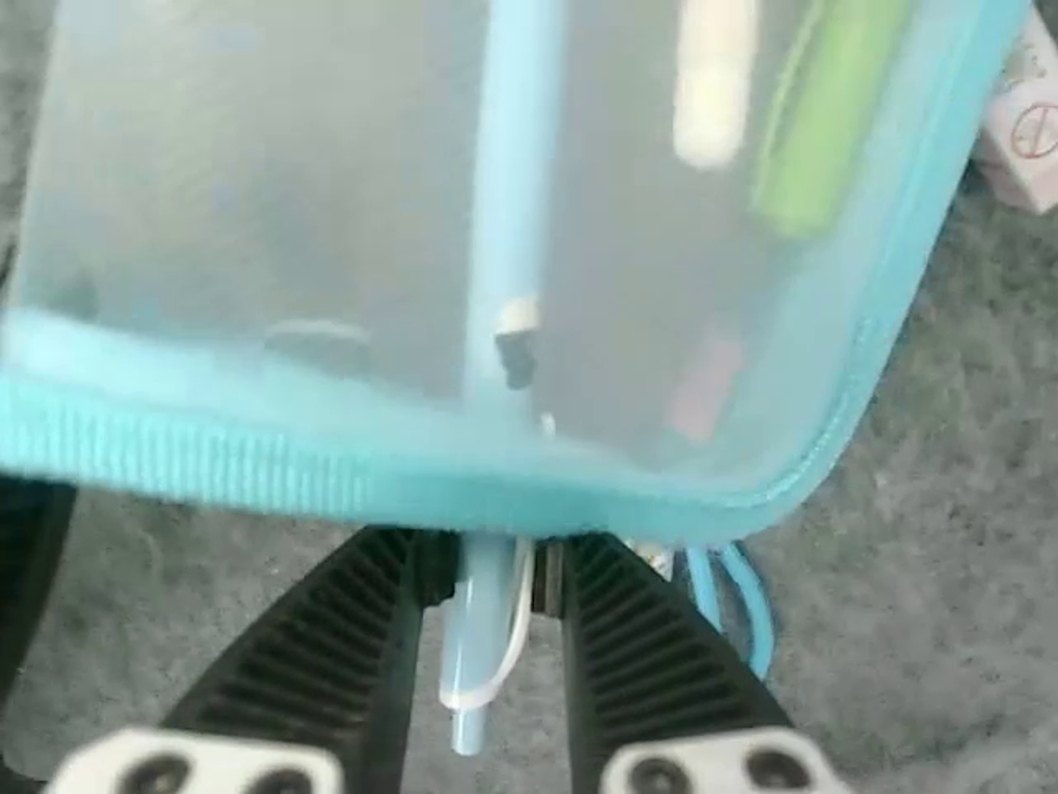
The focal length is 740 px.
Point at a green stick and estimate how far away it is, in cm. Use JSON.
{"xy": [827, 116], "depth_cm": 14.5}
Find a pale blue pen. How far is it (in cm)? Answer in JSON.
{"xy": [476, 654], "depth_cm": 13.1}
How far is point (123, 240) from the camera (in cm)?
16.6
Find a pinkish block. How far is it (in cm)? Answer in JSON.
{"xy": [1025, 103], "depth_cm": 15.7}
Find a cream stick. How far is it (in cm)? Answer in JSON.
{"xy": [714, 85], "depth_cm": 14.8}
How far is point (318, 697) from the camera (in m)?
0.083
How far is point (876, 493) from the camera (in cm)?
19.7
